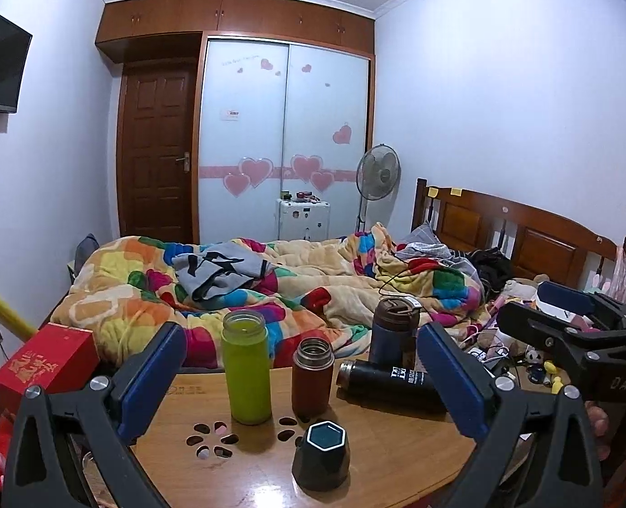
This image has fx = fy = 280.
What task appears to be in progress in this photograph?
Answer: The gripper appears to be positioned to handle the bottles and other containers on the wooden table.
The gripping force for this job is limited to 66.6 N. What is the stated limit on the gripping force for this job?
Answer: 66.6 N
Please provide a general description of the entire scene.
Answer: The photograph shows a bedroom viewed from behind dark gripper arms with blue pads, with several bottles and other containers on a wooden table in the foreground. Behind the table is an untidy bed with a wooden headboard and colourful bedding. In the background are a brown door, a white wardrobe decorated with pink hearts, and a standing fan.
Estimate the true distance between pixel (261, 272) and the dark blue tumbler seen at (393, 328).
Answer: 24.3 in
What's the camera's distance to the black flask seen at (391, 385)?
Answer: 15.7 in
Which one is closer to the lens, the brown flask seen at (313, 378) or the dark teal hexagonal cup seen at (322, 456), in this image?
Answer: the dark teal hexagonal cup
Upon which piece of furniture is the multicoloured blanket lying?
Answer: The multicoloured blanket is lying on the bed.
